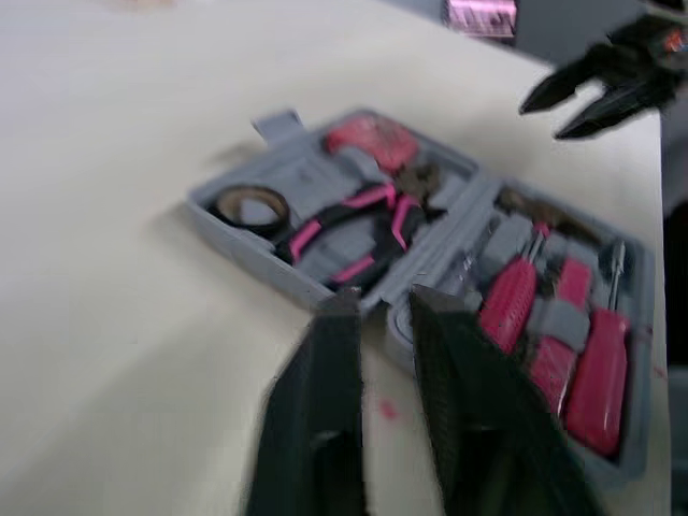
Query: From the camera's point of view, is the spot at (x=134, y=373) more than 9.8 centimeters away? (yes/no)
Result: yes
Query: how far away is the spot at (x=595, y=229) from the camera in this shot
Round it.
Result: The depth is 29 centimeters.
Query: the depth at the spot at (x=208, y=377)? Round it.
Result: Roughly 18 centimeters from the viewpoint.
Query: The spot at (x=593, y=396) nearer to the lens than the spot at (x=444, y=192)? (yes/no)
Result: yes
